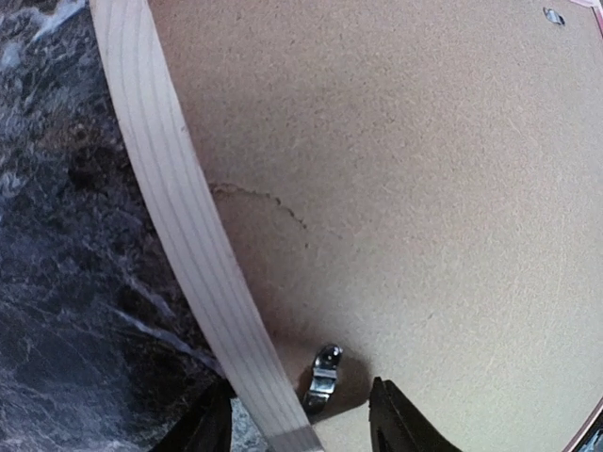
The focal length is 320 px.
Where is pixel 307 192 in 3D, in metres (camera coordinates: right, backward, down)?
(0.004, -0.089, -0.010)

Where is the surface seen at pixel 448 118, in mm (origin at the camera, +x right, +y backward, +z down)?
(52, -96, -37)

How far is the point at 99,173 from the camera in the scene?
0.077 meters

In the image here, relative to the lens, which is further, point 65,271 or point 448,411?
point 448,411

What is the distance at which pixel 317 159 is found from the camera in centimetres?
8.9

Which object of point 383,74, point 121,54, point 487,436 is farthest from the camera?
point 487,436

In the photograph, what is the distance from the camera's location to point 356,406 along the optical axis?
0.330 feet

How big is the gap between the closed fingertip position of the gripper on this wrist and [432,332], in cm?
4.9

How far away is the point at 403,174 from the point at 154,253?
0.077 metres

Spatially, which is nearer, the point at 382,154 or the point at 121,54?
the point at 121,54

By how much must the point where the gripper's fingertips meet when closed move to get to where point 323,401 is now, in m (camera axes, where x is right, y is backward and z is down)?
(0.008, -0.005, 0.005)

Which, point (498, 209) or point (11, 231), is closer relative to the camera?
point (11, 231)

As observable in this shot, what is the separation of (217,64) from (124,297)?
71 millimetres

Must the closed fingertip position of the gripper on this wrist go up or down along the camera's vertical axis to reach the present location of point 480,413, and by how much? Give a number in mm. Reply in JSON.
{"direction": "down", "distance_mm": 29}

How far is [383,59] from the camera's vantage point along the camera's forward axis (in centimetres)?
8.9

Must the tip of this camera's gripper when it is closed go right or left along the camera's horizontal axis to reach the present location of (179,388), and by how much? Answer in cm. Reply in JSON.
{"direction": "left", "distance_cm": 3.9}

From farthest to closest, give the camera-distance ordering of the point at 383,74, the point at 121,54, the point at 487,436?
the point at 487,436 → the point at 383,74 → the point at 121,54

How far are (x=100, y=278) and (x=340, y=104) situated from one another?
0.280 feet

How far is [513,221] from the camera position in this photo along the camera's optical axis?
0.346ft

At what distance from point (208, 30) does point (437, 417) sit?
15.8 centimetres

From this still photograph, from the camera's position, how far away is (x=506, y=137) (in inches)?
4.06

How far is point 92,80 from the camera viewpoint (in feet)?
0.239

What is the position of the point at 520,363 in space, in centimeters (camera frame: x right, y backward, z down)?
(10.3, -11.3, 6.2)

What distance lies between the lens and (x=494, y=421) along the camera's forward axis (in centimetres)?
11.4

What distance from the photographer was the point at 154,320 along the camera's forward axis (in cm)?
8.6

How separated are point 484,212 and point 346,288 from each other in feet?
0.190
